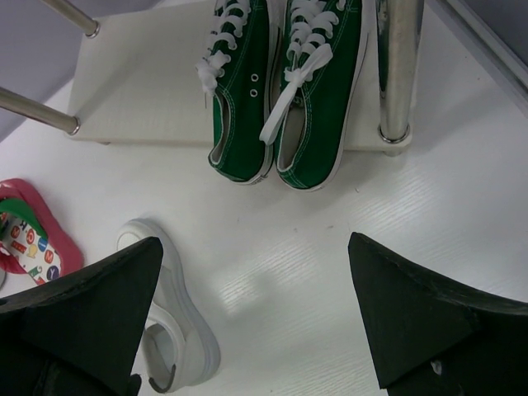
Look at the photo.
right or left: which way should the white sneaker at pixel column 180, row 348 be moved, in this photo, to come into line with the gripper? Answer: Right
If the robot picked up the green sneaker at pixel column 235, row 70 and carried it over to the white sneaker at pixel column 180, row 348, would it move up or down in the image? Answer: Down
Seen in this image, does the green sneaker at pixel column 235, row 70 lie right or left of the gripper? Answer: Left
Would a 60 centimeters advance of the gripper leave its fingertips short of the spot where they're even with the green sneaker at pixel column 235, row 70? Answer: No
